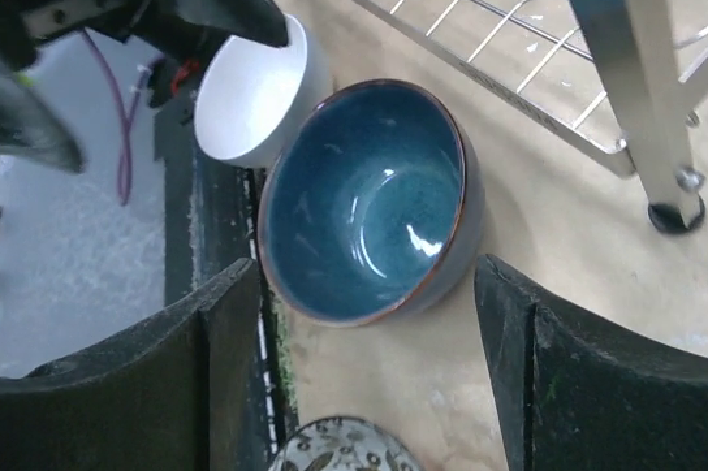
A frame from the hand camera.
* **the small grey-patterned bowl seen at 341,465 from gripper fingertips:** 18.2 cm
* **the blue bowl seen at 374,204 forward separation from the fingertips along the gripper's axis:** 13.4 cm
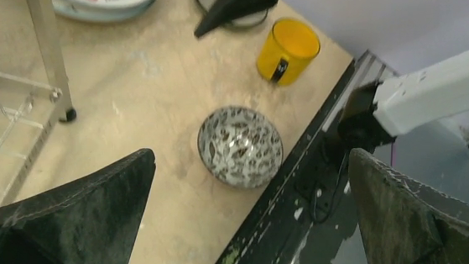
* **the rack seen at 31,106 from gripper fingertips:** 39.0 cm
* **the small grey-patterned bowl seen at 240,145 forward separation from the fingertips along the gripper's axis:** 19.6 cm
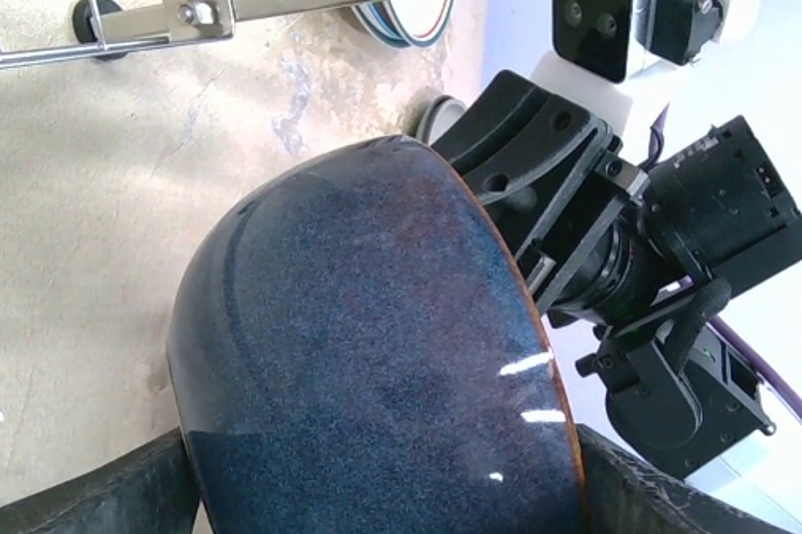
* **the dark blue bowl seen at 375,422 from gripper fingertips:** 4.3 cm
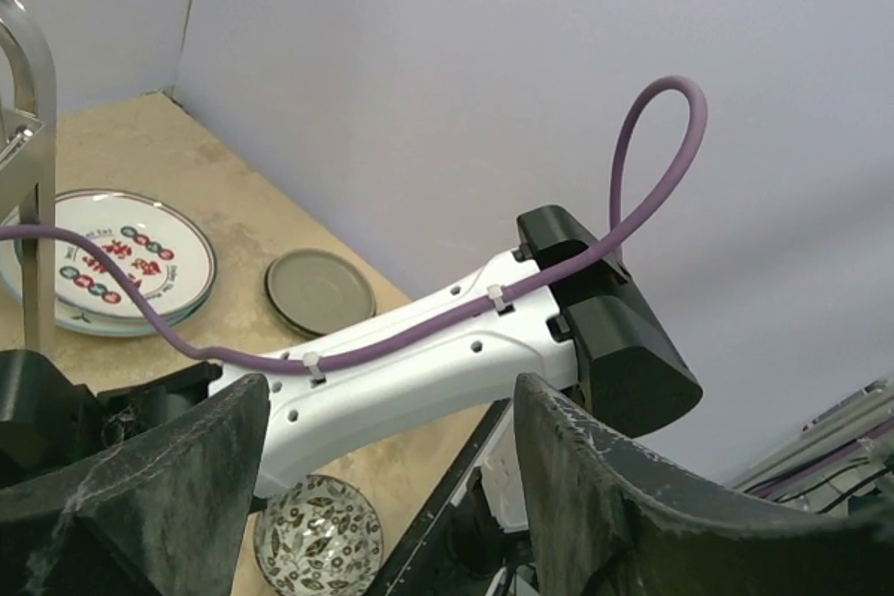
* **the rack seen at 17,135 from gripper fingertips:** 22.1 cm
